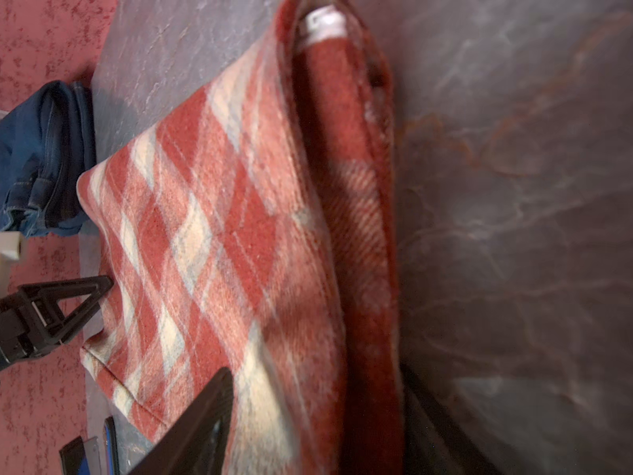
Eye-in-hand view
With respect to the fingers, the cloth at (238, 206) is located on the left.
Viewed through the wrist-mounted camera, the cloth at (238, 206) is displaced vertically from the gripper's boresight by 4.3 cm up.
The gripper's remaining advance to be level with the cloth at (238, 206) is 4.9 cm.
